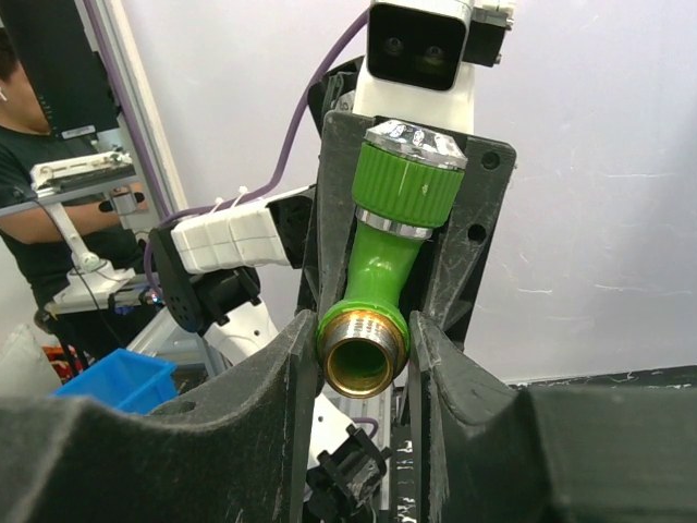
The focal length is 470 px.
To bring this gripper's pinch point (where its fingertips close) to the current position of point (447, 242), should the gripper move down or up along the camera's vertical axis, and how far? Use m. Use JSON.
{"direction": "up", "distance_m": 0.027}

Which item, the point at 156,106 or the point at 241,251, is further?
the point at 156,106

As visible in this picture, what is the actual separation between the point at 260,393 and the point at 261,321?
1.563 feet

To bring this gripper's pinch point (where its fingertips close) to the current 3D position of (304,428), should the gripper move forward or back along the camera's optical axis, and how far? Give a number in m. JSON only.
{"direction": "back", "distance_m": 0.024}

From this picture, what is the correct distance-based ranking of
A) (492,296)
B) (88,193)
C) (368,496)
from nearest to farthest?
(368,496) → (492,296) → (88,193)

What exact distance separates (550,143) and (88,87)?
71.6 cm

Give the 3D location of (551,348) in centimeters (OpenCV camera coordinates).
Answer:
(36.2, 15.4, 81.0)

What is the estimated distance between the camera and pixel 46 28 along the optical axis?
74.1 centimetres

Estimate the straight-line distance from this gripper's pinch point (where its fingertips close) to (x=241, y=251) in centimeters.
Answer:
31.0

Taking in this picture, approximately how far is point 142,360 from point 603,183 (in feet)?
2.661

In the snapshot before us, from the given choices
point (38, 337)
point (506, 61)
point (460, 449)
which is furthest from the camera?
point (38, 337)

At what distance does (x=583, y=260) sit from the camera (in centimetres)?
73.6

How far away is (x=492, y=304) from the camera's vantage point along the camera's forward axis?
78.7 centimetres

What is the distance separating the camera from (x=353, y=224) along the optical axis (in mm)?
191

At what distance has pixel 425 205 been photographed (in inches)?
6.08

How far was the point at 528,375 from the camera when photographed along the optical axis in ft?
2.728

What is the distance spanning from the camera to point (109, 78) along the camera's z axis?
68.3cm

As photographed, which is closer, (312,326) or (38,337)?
(312,326)

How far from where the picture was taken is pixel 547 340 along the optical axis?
0.804 meters

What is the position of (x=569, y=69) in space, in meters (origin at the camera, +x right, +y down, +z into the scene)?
(0.305, -0.266, 0.627)

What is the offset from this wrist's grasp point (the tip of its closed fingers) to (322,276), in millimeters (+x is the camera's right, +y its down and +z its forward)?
(-15, -13, 38)

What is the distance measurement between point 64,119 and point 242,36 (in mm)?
360

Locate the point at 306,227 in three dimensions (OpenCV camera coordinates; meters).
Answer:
(-0.030, -0.025, 0.353)

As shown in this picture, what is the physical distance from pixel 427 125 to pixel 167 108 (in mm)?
608

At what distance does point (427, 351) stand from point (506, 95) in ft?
2.085

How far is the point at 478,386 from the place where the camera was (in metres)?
0.083
